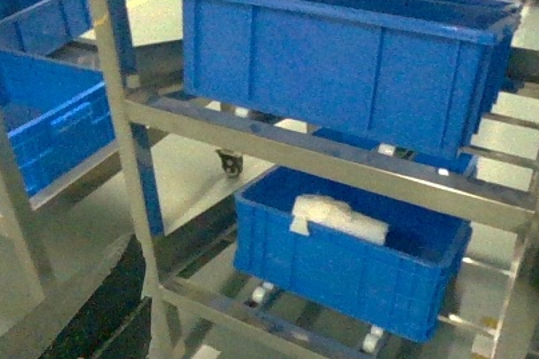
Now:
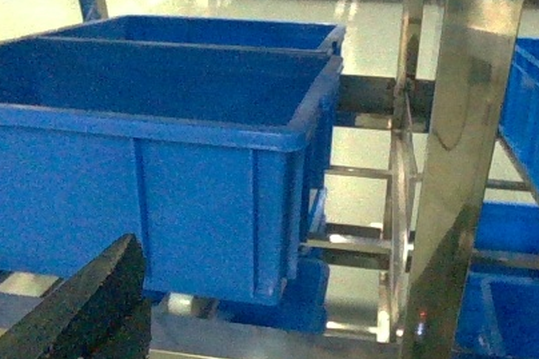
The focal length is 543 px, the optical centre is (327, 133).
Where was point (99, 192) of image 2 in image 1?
[350, 64]
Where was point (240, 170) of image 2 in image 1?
[448, 56]
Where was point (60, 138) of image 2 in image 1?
[334, 24]
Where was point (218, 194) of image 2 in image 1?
[429, 72]
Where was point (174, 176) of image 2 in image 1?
[402, 57]
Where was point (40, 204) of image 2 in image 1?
[309, 69]
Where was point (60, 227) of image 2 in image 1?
[318, 86]
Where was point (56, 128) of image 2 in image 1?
[334, 16]
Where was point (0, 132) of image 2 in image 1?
[296, 18]
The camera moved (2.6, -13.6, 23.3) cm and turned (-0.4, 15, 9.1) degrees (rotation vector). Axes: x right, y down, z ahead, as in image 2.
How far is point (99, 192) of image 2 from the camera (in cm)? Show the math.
In image 1: (350, 64)
Lens distortion: small
With the camera's turn undone = (350, 64) rotated by (0.4, -15, -9.1) degrees = (194, 67)
Shift in y = 67 - 192 = -125 px
Pixels from centre = 67 - 133 = -66 px
Depth = (focal length · move down - pixels from centre · move ahead) / shift = (543 · (-13.6) - (-66) · 23.3) / (-125) = (-7384.8 - (-1537.8)) / (-125) = -5847 / (-125) = 46.8 cm
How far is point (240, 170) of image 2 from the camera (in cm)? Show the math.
In image 1: (448, 56)
Lens distortion: small
With the camera's turn undone = (448, 56) rotated by (0.4, -15, -9.1) degrees = (291, 47)
Shift in y = 47 - 170 = -123 px
Pixels from centre = 47 - 133 = -86 px
Depth = (focal length · move down - pixels from centre · move ahead) / shift = (543 · (-13.6) - (-86) · 23.3) / (-123) = (-7384.8 - (-2003.8)) / (-123) = -5381 / (-123) = 43.7 cm
